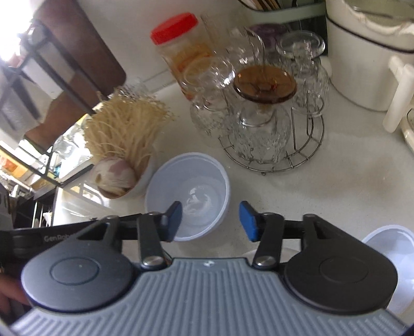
Checking pixel (248, 99) against pixel (173, 184), the one with less depth is pixel (248, 99).
The straight-line distance between pixel (169, 199) and the translucent plastic bowl at (187, 196) is 28 mm.
Depth-wise, pixel (179, 129) exceeds the translucent plastic bowl at (187, 196) by 77 mm.
In this image, the depth of pixel (169, 199) is roughly 272 mm.
